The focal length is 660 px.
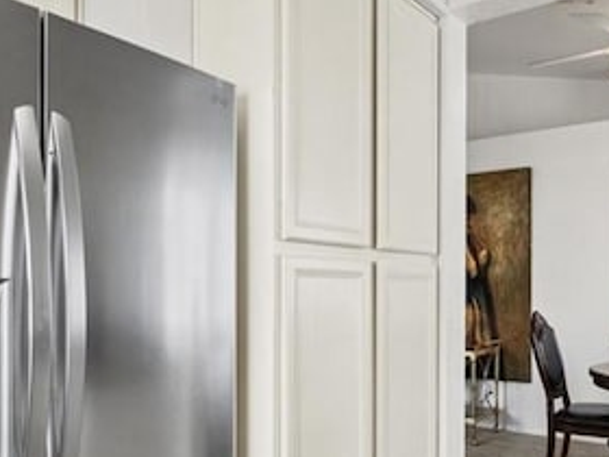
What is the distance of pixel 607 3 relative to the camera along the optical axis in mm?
3219

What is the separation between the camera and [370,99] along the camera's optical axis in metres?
2.09

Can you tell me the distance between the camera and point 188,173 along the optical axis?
1546 millimetres

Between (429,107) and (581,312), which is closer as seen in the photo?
(429,107)

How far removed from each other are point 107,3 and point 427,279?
1.32 meters

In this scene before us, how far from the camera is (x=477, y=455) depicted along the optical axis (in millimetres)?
4481

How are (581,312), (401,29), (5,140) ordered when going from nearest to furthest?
(5,140) → (401,29) → (581,312)

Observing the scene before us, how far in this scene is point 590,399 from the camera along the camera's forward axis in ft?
16.0

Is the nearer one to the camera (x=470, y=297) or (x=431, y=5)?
(x=431, y=5)

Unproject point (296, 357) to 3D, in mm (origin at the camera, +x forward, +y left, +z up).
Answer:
(1738, 15, -347)

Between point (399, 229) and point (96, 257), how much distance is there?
3.63 ft

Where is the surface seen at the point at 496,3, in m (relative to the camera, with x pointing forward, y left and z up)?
(2.44, -0.71, 0.81)

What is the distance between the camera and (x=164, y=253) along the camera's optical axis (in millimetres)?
1482

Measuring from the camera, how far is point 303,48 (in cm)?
183

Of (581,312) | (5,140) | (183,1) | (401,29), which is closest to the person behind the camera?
(5,140)

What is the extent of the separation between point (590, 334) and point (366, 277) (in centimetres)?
359

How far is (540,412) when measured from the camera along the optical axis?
5.10m

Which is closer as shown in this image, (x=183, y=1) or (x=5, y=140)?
(x=5, y=140)

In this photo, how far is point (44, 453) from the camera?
3.88 ft

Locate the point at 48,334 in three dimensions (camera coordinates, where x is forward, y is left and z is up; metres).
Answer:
(1.21, 0.45, -0.19)

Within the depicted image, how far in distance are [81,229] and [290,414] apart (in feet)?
2.42

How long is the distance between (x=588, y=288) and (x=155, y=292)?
431 cm

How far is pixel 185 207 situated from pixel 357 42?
32.8 inches
